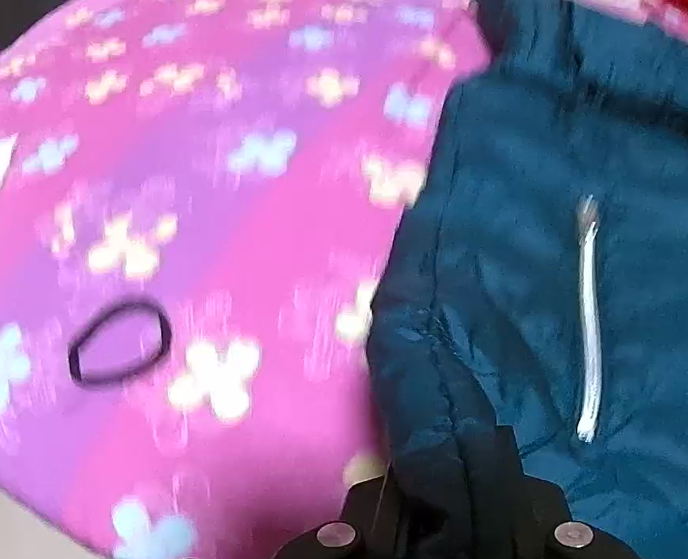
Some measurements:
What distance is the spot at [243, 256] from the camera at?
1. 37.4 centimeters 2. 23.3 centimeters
2
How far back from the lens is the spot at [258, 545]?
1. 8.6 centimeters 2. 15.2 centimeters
2
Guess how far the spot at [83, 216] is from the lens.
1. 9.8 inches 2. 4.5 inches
1
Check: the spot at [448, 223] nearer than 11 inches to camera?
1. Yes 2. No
1
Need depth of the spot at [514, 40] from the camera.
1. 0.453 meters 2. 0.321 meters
2
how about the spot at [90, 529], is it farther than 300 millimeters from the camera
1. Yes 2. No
2
